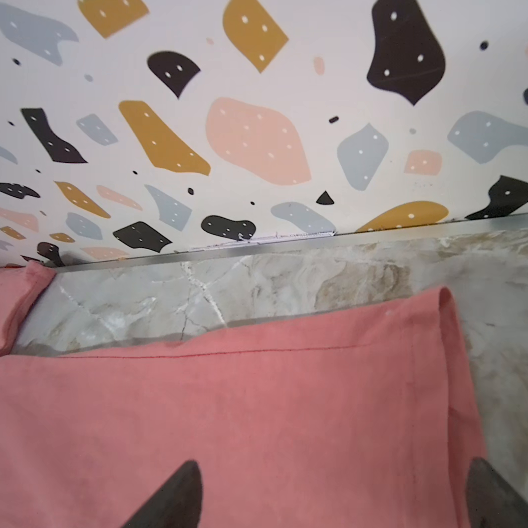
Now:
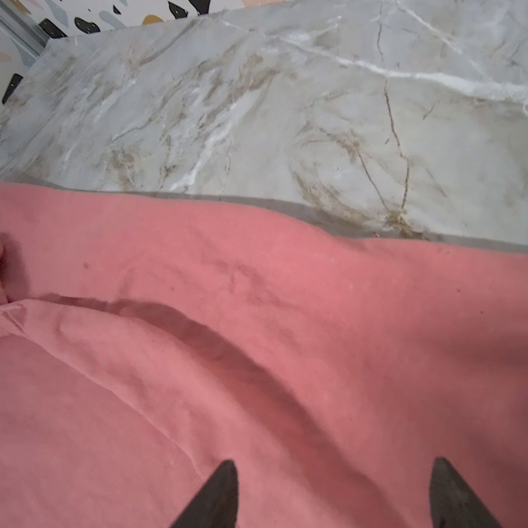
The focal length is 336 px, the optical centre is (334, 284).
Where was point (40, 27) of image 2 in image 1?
out of view
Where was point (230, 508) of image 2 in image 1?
on the gripper
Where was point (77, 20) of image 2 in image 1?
out of view
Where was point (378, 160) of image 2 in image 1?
out of view
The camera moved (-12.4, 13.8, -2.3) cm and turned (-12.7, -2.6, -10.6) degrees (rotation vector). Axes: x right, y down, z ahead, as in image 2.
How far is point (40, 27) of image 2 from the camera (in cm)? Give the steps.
In image 1: out of view, so can't triangulate
Estimated depth ≈ 53.5 cm
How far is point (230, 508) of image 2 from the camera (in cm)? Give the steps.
In image 1: it moves with the camera, so can't triangulate
Estimated depth ≈ 8.7 cm
